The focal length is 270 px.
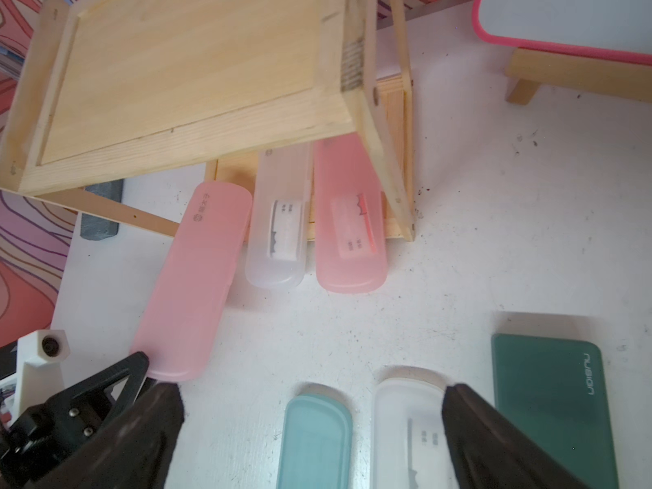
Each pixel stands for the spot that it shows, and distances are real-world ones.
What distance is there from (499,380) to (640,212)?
18.0 centimetres

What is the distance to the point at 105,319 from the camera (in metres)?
0.464

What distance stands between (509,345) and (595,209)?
5.53 inches

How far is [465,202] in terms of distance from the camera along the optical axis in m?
0.294

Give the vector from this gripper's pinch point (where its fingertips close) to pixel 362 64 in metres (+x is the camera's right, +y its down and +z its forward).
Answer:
(0.016, -0.111, 0.004)

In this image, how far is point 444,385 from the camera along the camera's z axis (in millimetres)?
268

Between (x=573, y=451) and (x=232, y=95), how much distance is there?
0.326 meters

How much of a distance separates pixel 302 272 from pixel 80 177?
20.3 centimetres

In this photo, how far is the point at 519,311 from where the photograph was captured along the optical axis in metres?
0.258

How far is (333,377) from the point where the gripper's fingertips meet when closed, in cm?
22.8

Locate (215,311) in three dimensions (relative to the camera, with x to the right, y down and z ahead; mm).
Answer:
(-114, 64, 276)

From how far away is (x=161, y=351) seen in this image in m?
0.257

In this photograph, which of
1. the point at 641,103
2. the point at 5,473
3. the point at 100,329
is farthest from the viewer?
the point at 100,329

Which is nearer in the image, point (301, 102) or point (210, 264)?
point (301, 102)

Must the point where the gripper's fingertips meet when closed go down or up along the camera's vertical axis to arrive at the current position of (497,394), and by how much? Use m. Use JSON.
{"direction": "down", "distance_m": 0.065}

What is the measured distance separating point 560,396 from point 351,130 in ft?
0.821

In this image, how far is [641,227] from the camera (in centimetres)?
24.1

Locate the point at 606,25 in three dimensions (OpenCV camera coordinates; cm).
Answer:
(21.3, -15.5, 21.7)

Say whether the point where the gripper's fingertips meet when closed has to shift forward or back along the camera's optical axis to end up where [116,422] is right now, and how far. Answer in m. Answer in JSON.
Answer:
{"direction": "back", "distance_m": 0.023}

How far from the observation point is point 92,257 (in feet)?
1.691

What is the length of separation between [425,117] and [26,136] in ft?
1.276

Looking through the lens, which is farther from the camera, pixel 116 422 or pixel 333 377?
pixel 333 377

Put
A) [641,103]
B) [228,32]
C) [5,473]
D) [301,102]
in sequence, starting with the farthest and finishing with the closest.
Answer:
[641,103]
[5,473]
[228,32]
[301,102]

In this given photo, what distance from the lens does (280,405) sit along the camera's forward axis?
321 millimetres

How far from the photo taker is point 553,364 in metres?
0.223

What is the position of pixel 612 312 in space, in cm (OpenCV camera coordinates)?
(23.7, 5.2, 23.6)

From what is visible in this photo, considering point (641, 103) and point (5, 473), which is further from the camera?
point (641, 103)
